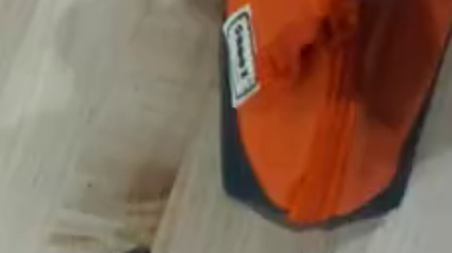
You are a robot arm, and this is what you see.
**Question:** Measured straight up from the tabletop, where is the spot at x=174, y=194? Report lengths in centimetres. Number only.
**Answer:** 0

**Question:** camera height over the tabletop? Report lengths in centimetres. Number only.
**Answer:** 32

